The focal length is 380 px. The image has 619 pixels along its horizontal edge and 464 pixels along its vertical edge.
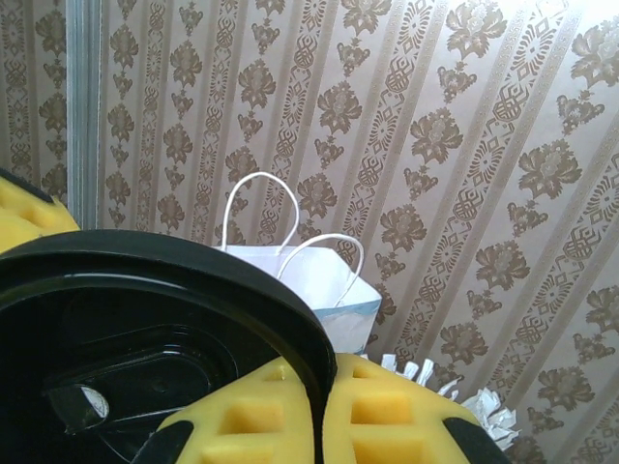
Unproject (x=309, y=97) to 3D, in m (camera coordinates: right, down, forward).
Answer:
(-0.005, -0.199, 0.558)

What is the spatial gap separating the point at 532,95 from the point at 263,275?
0.492m

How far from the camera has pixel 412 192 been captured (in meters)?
0.534

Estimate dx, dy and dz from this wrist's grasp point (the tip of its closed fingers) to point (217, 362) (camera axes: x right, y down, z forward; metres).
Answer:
(-0.026, -0.001, 0.005)

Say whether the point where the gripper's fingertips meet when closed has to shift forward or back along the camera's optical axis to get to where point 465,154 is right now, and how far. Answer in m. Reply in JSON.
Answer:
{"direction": "forward", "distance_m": 0.400}

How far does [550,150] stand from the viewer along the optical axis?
17.82 inches

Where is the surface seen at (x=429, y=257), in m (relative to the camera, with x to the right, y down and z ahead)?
(0.171, 0.038, 0.548)

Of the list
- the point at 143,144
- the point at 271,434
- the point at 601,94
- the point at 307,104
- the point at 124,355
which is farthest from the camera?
the point at 143,144

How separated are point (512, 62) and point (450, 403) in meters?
0.493

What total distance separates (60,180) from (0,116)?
161 millimetres

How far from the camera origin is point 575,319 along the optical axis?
0.490 metres

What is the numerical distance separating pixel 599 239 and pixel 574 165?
0.096 metres

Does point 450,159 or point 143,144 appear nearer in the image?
point 450,159

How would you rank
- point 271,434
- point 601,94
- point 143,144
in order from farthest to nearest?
point 143,144
point 601,94
point 271,434

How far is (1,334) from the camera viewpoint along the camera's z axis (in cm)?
8.2

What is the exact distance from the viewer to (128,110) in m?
0.708

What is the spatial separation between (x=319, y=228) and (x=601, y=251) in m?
0.376

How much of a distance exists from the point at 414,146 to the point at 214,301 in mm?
495

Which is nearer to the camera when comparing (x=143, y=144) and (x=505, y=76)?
(x=505, y=76)

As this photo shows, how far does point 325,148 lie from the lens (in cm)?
57.0

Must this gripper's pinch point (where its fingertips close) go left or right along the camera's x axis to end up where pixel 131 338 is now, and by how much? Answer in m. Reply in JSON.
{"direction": "left", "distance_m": 0.046}

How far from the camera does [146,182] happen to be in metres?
0.738

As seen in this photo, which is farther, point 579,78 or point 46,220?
point 579,78

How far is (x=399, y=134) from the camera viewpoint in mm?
520

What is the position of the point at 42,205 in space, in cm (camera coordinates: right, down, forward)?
(-9.7, -0.9, 13.4)

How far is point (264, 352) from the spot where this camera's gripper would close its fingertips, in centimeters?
1.4

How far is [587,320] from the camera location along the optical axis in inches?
19.10
